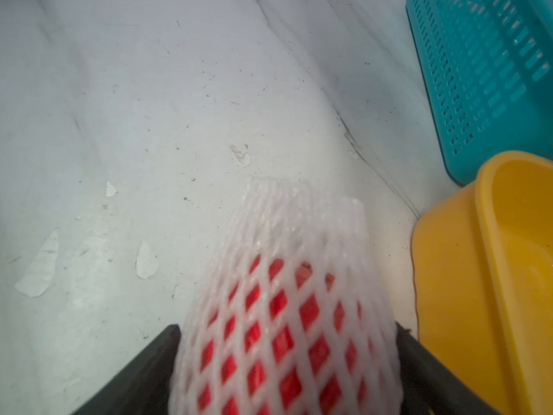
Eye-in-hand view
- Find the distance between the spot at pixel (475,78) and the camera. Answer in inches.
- That's 7.0 inches.
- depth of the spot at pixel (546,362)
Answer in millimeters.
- Maybe 157 millimeters.
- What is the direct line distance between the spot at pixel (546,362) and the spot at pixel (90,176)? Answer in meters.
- Approximately 0.314 meters.
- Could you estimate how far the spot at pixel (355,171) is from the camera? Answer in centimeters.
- Close to 18.5 centimeters.
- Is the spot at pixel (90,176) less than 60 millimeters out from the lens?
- Nope
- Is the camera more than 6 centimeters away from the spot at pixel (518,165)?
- Yep
